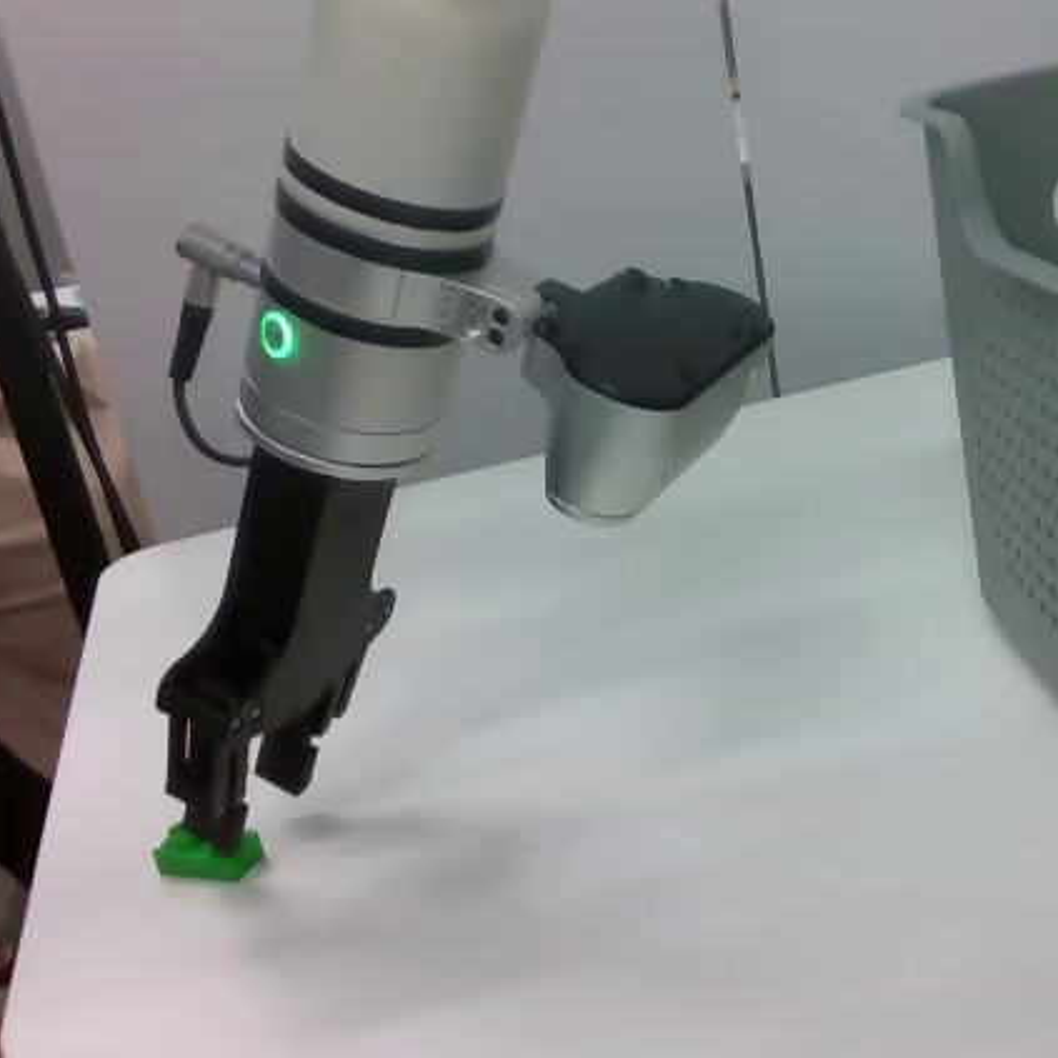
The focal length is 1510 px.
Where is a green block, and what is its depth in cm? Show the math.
Location: (206, 859)
Opposite edges: (156, 848), (263, 859)
Apparent span = sqrt((263 - 156)^2 + (859 - 848)^2) = 108 px
Actual span: about 3.5 cm
Distance = focal length * actual span / apparent span = 1510 * 3.5 / 108 = 48.9 cm
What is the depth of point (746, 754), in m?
0.523
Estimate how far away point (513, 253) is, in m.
0.926
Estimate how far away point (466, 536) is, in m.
0.743
